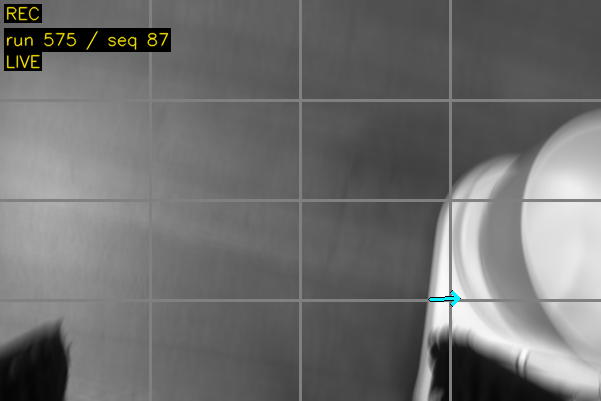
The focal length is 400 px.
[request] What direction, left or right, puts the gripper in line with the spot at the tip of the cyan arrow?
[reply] right
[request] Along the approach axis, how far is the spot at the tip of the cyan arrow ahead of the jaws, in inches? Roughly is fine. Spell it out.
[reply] seven inches
